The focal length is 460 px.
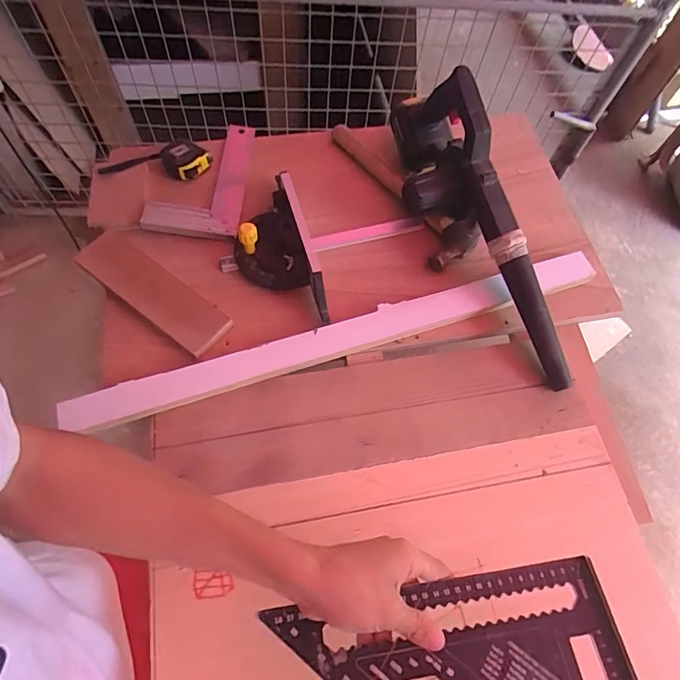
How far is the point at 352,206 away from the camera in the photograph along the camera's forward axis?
0.747 meters

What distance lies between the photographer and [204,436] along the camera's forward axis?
22.88 inches

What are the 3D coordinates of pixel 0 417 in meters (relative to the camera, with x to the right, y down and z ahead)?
(-0.240, 0.055, 0.324)

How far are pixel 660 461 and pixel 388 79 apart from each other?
1.455m

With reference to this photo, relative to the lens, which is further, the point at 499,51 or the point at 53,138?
the point at 53,138

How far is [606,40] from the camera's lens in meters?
1.181

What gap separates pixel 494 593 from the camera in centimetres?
41.1

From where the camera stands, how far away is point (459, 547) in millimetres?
535

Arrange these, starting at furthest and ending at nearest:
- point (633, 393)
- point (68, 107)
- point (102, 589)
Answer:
1. point (633, 393)
2. point (68, 107)
3. point (102, 589)

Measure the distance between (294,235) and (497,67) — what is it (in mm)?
924

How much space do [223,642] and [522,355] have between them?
20.22 inches

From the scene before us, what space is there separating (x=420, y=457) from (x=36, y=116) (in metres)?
1.528

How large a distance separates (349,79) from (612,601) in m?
1.175

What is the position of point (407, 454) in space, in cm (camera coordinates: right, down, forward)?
(8.5, 14.5, 57.6)

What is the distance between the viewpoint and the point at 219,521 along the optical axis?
1.203 ft

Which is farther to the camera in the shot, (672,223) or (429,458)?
(672,223)

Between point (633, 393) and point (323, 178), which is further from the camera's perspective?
point (633, 393)

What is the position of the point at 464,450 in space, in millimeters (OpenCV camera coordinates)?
(160, 141, 583)

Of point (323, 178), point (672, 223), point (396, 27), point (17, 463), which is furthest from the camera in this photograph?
point (672, 223)

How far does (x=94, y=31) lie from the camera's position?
1.227 metres

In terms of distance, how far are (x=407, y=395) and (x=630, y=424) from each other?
130.0 centimetres

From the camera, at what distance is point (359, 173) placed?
77.9 cm

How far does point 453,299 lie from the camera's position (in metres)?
0.658
